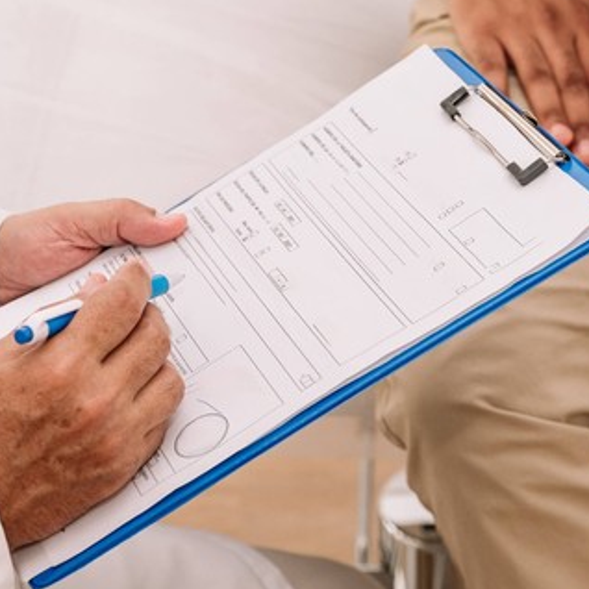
true width of the blue and white pen ... 11 mm
the white paper form len ... 300 mm
the clipboard estimated length ... 302 mm
the clipboard depth (from camera) ... 1049 mm
